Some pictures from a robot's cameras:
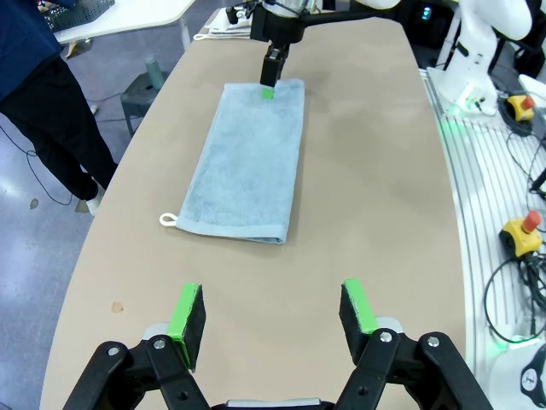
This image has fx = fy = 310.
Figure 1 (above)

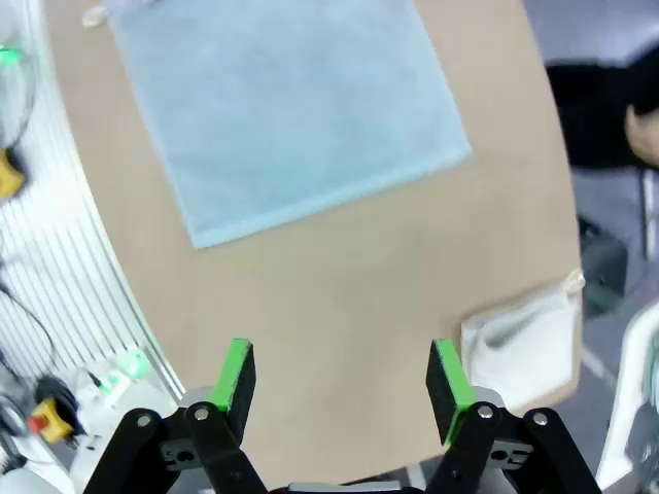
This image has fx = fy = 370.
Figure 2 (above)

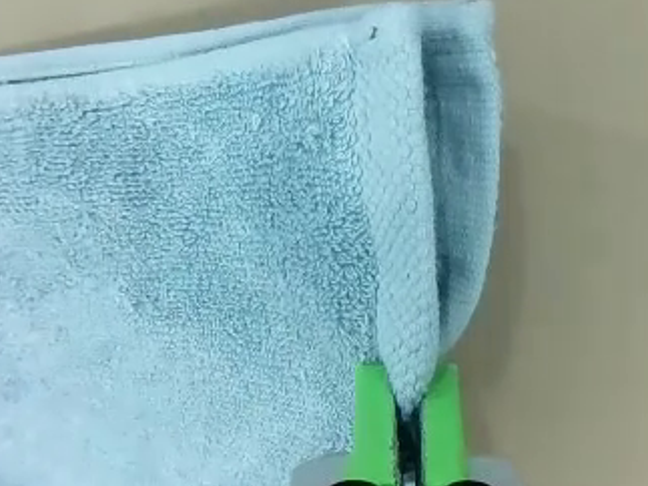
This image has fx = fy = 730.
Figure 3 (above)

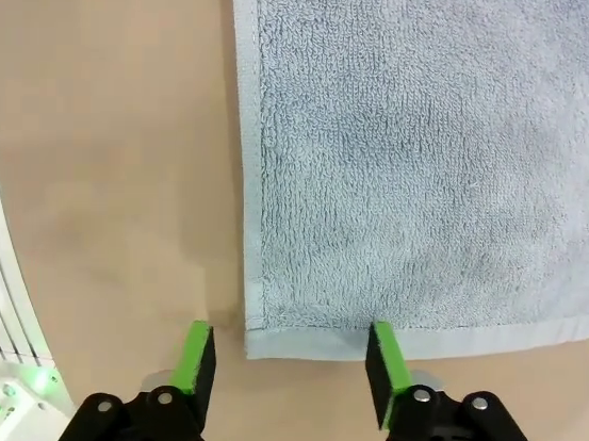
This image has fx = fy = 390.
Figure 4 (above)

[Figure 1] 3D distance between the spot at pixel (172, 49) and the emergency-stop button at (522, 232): 106.6 inches
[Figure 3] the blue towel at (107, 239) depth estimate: 7.4 inches
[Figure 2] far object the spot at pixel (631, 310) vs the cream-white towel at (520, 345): The spot at pixel (631, 310)
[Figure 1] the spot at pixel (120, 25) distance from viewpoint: 34.8 inches
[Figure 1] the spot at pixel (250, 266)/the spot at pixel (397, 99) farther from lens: The spot at pixel (397, 99)
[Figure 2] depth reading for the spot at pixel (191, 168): 15.4 inches
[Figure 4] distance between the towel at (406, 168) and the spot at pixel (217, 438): 6.5 inches
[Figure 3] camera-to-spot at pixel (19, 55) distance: 7.6 inches
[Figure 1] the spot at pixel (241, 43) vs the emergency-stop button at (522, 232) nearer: The emergency-stop button at (522, 232)
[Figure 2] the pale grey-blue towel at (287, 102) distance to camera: 14.9 inches
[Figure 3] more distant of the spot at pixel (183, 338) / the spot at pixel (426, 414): The spot at pixel (183, 338)
